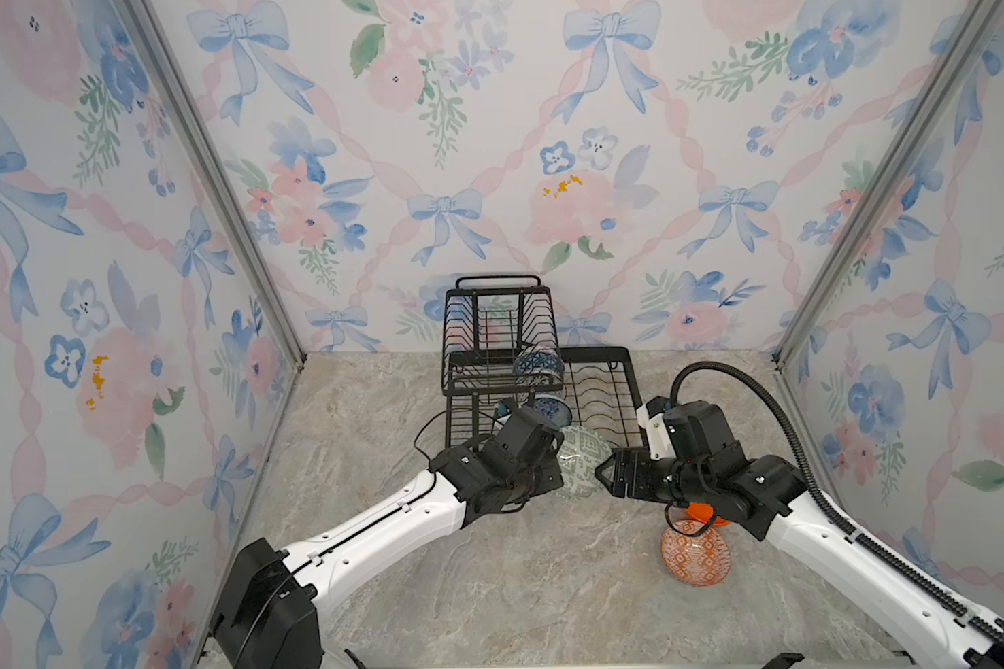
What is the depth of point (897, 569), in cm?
45.5
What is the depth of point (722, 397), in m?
1.140
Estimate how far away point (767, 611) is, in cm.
85.4
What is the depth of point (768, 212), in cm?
97.6
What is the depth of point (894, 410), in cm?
90.8
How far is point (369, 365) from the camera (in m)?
1.211
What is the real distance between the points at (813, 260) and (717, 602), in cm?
71.8
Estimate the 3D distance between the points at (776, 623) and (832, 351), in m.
0.591
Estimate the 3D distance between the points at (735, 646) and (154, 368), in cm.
100.3
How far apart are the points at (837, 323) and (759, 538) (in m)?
0.746
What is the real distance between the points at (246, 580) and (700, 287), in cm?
102.4
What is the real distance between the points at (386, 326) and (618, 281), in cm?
54.3
